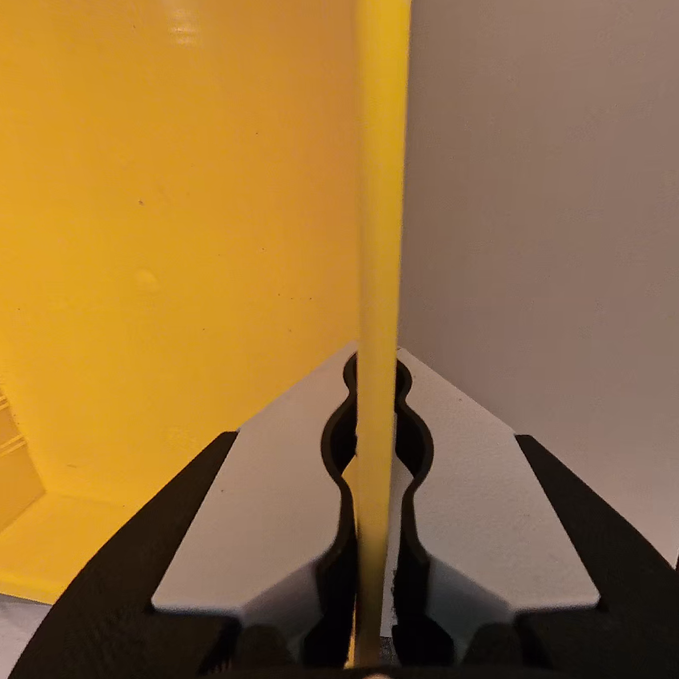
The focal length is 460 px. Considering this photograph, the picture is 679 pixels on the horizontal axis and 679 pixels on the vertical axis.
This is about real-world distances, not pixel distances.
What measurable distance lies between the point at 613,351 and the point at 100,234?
203 mm

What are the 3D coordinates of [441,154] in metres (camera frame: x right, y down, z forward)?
(0.037, -0.064, 0.167)

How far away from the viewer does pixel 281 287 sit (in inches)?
6.78

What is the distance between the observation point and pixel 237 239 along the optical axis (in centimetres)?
17.0

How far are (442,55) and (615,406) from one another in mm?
150

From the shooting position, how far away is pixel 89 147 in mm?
172

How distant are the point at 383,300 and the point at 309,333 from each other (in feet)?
0.32

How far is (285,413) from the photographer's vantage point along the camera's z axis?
0.10 meters

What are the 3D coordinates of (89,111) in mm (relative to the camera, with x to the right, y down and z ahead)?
(-79, -72, 167)

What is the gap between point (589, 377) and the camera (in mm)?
184

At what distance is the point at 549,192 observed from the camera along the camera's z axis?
0.530ft

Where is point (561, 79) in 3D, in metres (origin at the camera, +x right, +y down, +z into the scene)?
(0.071, -0.081, 0.148)

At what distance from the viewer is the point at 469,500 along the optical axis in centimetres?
7.6

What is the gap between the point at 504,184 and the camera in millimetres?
165

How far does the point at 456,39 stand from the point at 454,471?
0.454ft

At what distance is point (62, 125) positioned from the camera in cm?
17.1
